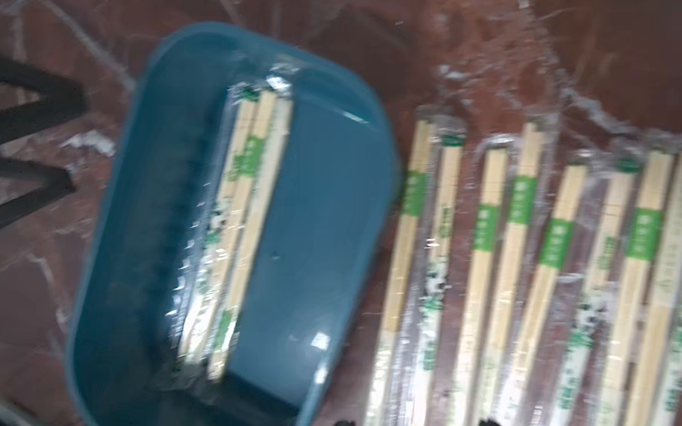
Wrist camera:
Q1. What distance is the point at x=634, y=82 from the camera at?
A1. Along the camera's viewing axis, the point at x=634, y=82 is 19.7 cm out.

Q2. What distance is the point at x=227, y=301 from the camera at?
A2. Along the camera's viewing axis, the point at x=227, y=301 is 29.9 cm out.

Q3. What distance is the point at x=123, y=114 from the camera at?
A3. Along the camera's viewing axis, the point at x=123, y=114 is 34.7 cm out.

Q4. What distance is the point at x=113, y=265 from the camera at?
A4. Along the camera's viewing axis, the point at x=113, y=265 is 27.9 cm out.

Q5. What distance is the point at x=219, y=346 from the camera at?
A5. Along the camera's viewing axis, the point at x=219, y=346 is 30.2 cm out.

